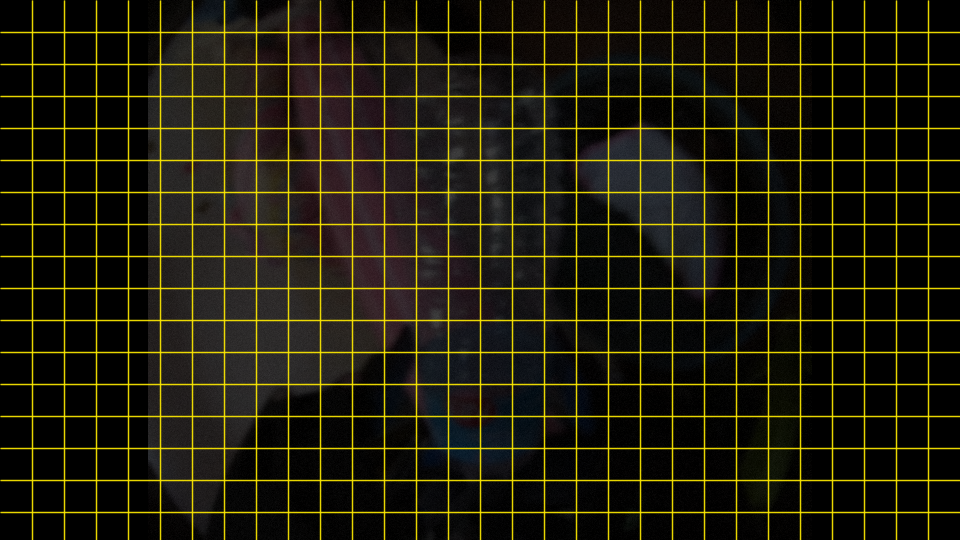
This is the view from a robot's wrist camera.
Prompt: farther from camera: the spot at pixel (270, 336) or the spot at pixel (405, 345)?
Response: The spot at pixel (270, 336).

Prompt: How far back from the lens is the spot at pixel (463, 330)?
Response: 89 millimetres.

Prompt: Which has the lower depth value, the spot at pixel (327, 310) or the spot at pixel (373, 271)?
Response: The spot at pixel (373, 271).

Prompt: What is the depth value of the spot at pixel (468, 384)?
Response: 88 millimetres.

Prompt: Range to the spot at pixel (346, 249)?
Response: 368 millimetres.

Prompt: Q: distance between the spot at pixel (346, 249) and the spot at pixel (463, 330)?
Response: 352 millimetres.

